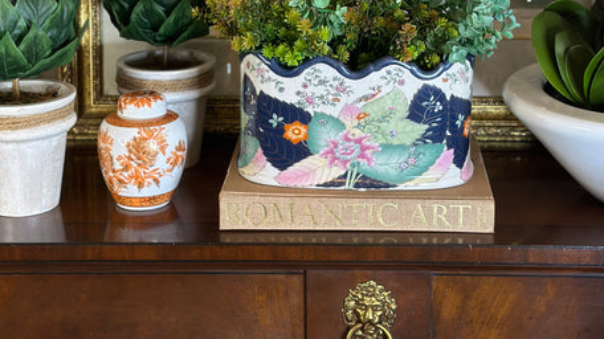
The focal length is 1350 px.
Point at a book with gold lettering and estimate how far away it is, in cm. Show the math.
Position in the image: (359, 205)
Opposite edges: (219, 208), (494, 205)
Size in pixels = sqrt((494 - 219)**2 + (208 - 205)**2) = 275 px
Actual size ~ 29.5 cm
Depth = focal length * actual size / size in pixels = 1350 * 29.5 / 275 = 144.8 cm
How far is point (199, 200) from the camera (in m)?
1.55
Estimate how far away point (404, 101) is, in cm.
143.5
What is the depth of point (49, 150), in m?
1.50
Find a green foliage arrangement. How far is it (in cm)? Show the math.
Position in the image: (362, 5)
Opposite edges: (205, 3), (510, 8)
Size in pixels = sqrt((510 - 205)**2 + (8 - 3)**2) = 305 px
Actual size ~ 33.2 cm
Depth = focal length * actual size / size in pixels = 1350 * 33.2 / 305 = 147.0 cm
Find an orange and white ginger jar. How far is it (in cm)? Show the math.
Position in the image: (142, 151)
Opposite edges: (141, 209), (143, 93)
Size in pixels = sqrt((143 - 141)**2 + (209 - 93)**2) = 116 px
Actual size ~ 12.9 cm
Depth = focal length * actual size / size in pixels = 1350 * 12.9 / 116 = 150.1 cm
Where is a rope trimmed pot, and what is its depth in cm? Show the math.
Position in the image: (174, 86)
Opposite edges: (139, 50), (204, 118)
Size in pixels = sqrt((204 - 139)**2 + (118 - 50)**2) = 94 px
Actual size ~ 11.2 cm
Depth = focal length * actual size / size in pixels = 1350 * 11.2 / 94 = 160.9 cm
